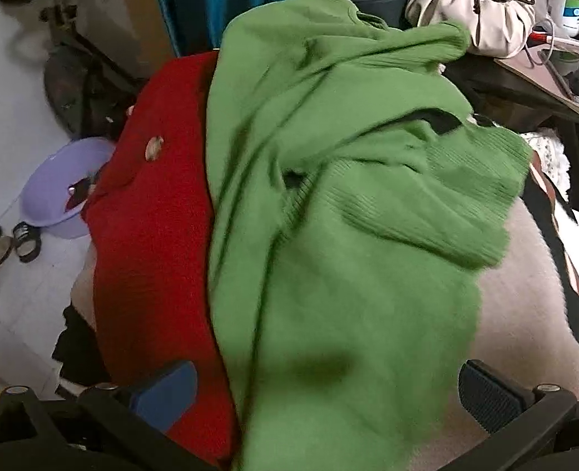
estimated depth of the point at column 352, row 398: 22 centimetres
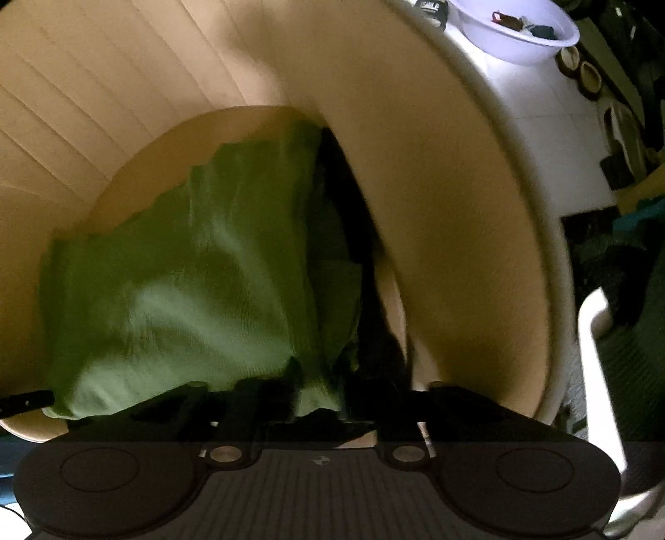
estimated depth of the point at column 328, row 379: 11 centimetres
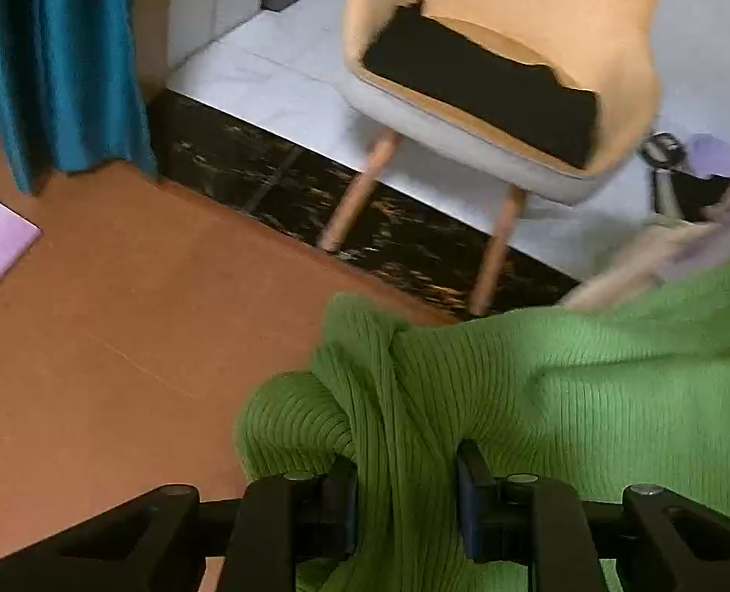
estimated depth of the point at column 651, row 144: 166 centimetres
